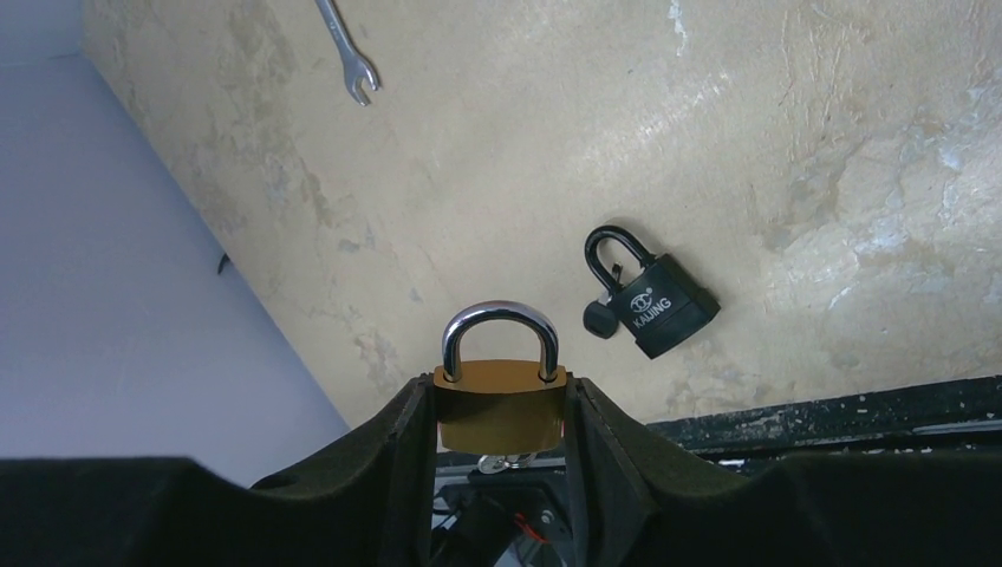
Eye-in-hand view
If a spotlight crossed the photo starting at the right edge, would it light the black padlock at 662,306 before or after lighting the centre?
before
Would cropping away the left half of this picture keep the black padlock at 662,306 in view?
yes
Suppose you list the objects from nearest to farthest relative to the camera. Is the silver shackle at 492,310 listed later than the black padlock at 662,306?
no
